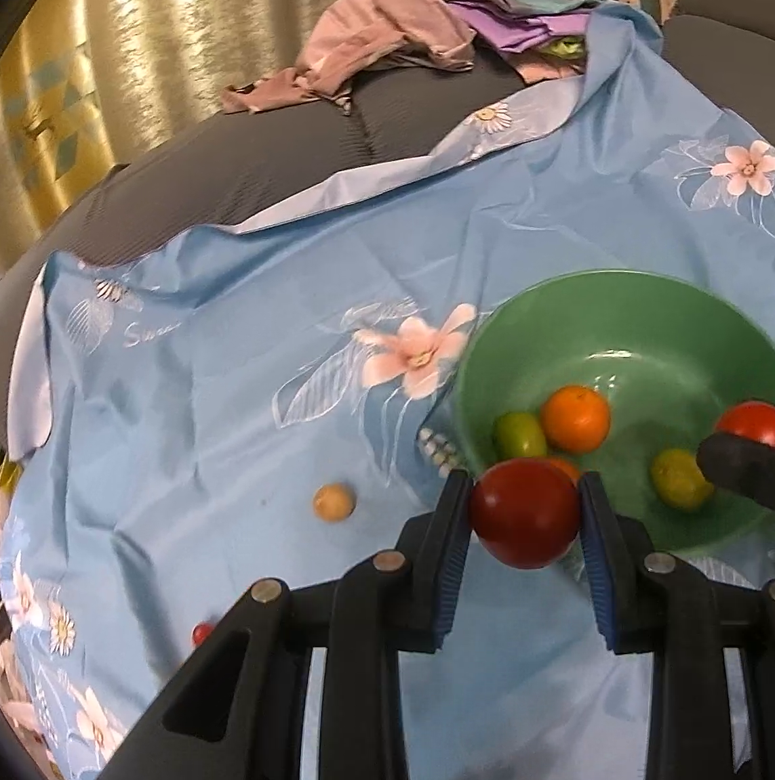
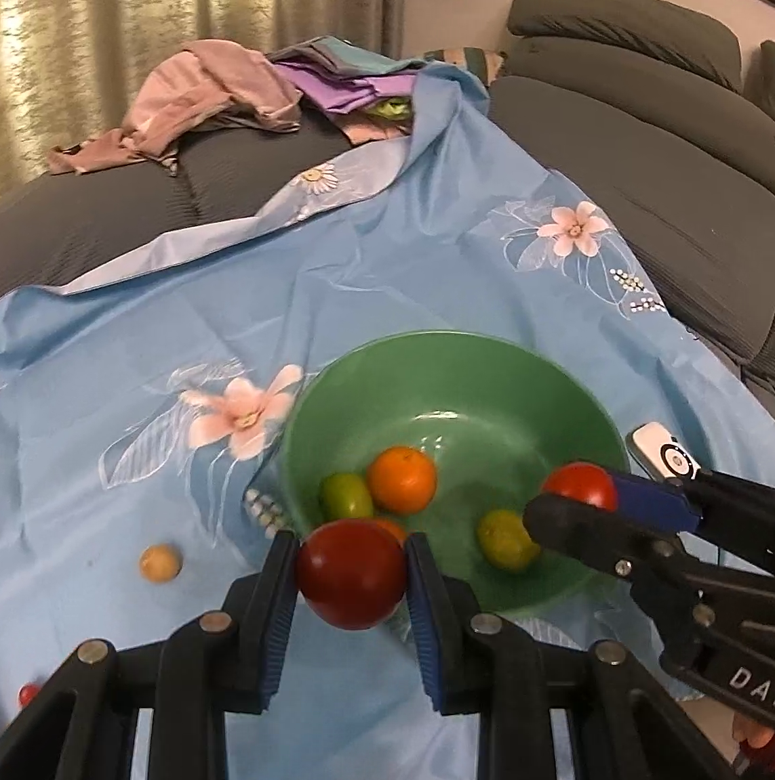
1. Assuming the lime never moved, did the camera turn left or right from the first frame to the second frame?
Right
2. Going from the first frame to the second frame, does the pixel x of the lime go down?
Yes
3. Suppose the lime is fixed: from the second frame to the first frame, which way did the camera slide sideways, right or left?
Left
